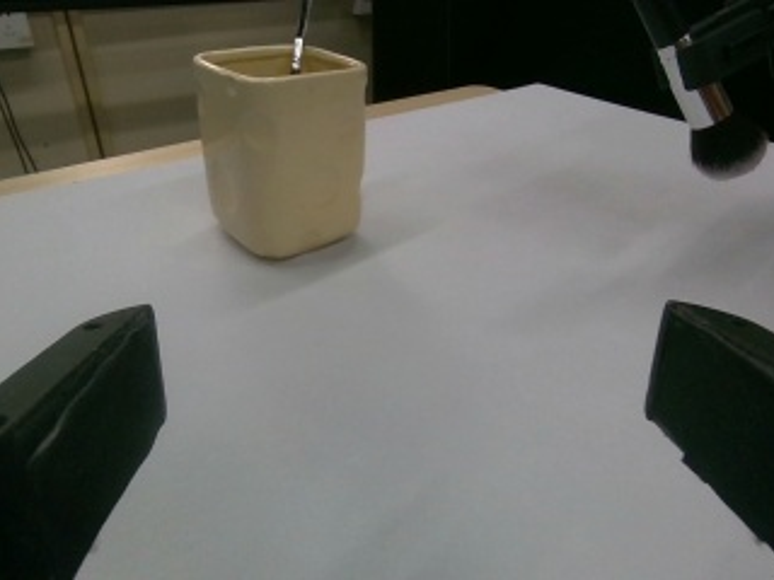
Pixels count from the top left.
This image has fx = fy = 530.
Input: In camera-relative terms, what left/right, up/down and forward/back movement carries the cup at (x=284, y=122) to the position of the makeup brush at (x=298, y=42)?
Output: right by 0.1 centimeters, up by 6.9 centimeters, forward by 5.8 centimeters
Input: Quick check: is the cup more than 5 centimeters wide?
Output: yes
